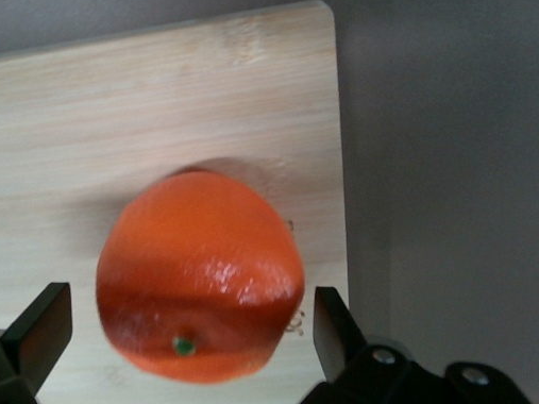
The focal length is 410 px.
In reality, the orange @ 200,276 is 6.6 cm wide.
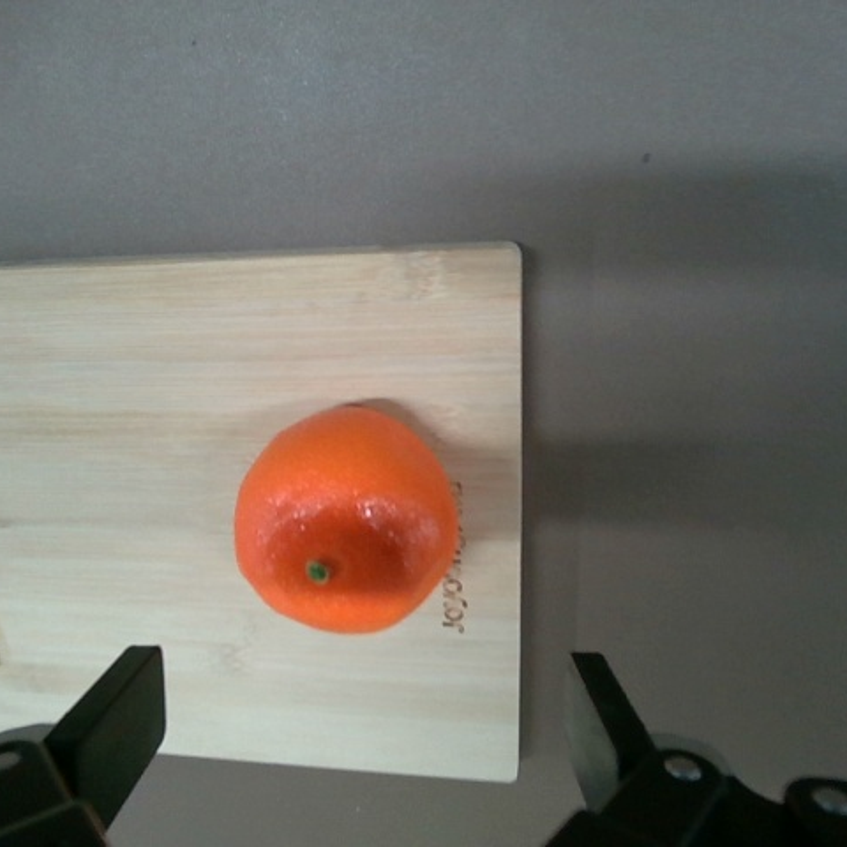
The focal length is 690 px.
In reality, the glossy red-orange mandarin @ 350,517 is 7.3 cm wide.
